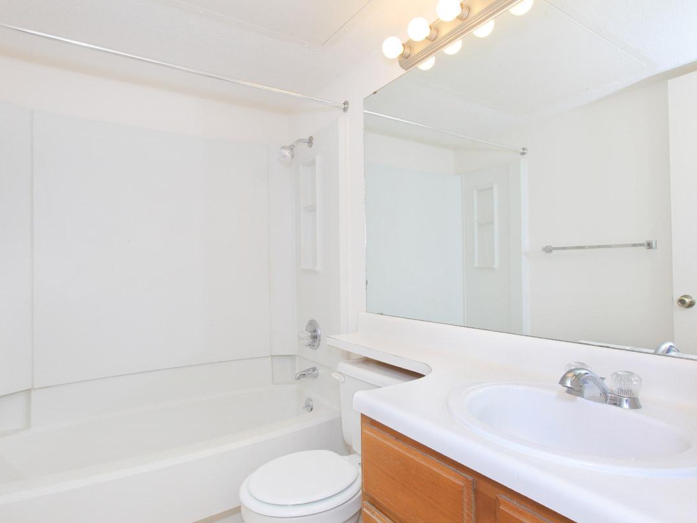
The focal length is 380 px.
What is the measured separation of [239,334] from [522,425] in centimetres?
193

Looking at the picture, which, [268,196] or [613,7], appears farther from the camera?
[268,196]

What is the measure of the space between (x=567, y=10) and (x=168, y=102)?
215 cm

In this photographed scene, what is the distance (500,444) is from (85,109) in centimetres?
253

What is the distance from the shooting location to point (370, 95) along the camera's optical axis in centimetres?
190

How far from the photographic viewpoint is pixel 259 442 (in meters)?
1.64

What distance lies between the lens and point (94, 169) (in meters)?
2.13

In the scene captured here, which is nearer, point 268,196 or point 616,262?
point 616,262

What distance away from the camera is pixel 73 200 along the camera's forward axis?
2079mm

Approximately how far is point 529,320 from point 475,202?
0.50m

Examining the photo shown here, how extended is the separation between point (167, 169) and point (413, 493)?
2.21 metres

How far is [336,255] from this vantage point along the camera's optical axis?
2.16 meters

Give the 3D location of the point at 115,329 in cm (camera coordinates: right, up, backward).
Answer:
(-130, -38, -217)

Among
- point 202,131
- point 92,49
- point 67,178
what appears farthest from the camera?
point 202,131

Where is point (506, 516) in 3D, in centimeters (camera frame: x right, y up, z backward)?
(27, -43, -64)

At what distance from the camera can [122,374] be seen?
7.17 feet

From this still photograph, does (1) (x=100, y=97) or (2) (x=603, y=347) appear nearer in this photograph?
(2) (x=603, y=347)

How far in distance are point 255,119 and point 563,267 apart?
2212 mm

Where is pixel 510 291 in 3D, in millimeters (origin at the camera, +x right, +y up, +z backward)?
(575, -107, -1343)

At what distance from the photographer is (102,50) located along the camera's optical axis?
4.89ft

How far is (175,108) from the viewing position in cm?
239

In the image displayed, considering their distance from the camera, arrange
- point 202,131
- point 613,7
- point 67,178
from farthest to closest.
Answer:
point 202,131 > point 67,178 > point 613,7

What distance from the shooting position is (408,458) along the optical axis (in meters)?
0.84
